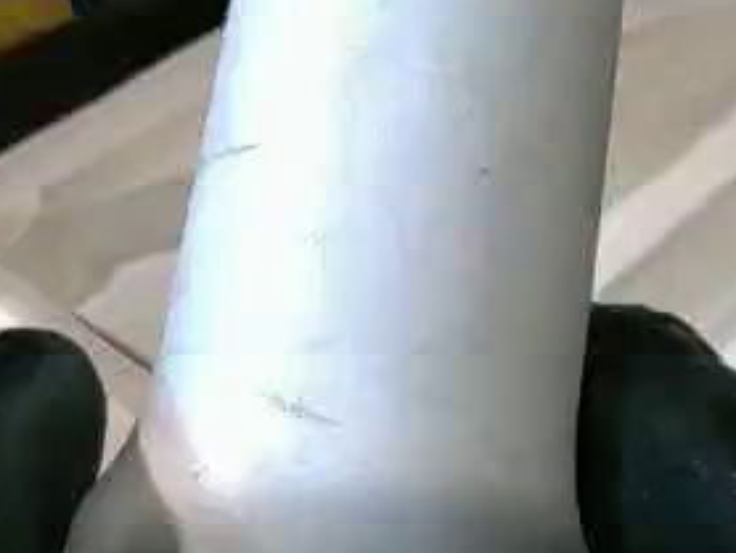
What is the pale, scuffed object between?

Two dark, rounded gripper fingers

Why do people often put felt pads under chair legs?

They keep the chair from scratching the floor and make it quieter to move.

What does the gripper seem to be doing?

Holding or reaching for a pale, smooth object

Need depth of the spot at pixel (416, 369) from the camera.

3.3 inches or so.

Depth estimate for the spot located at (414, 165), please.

Maybe 3.5 inches.

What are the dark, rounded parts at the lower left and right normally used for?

Gripping objects

